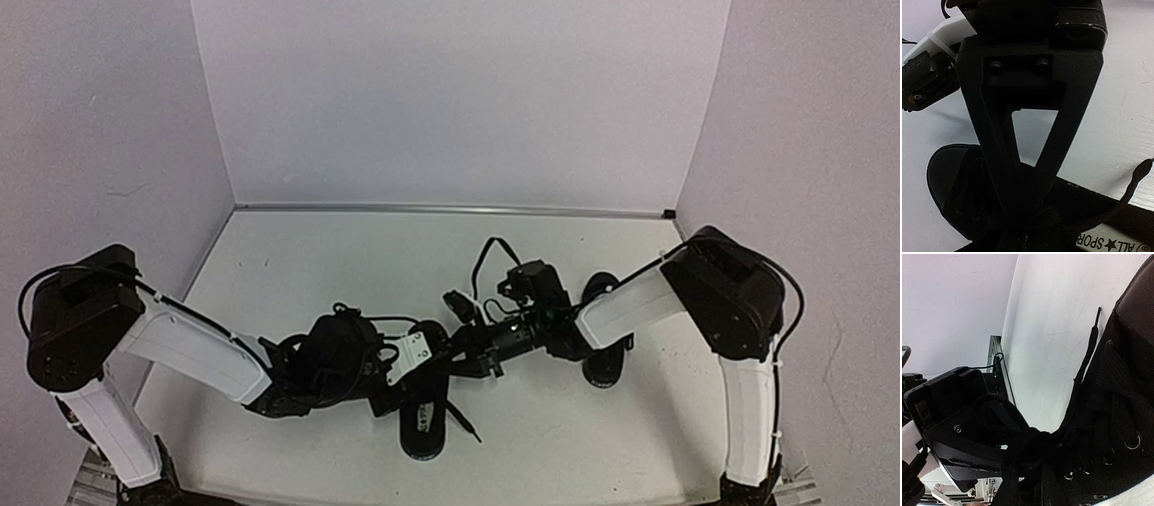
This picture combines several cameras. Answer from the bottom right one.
the spot at (1107,357) camera depth: 84 mm
the spot at (1116,310) or the spot at (1028,281) in front: the spot at (1116,310)
distance the spot at (1107,357) to the spot at (1116,310): 27 mm
less depth (the spot at (1065,350) vs the spot at (981,261)): the spot at (1065,350)
the spot at (1108,433) depth: 76 mm
true distance the spot at (1028,281) to the spot at (944,270): 282 mm
camera-to-spot at (944,270) distance: 427 mm
line length the spot at (1065,350) to the spot at (1108,433): 147 mm
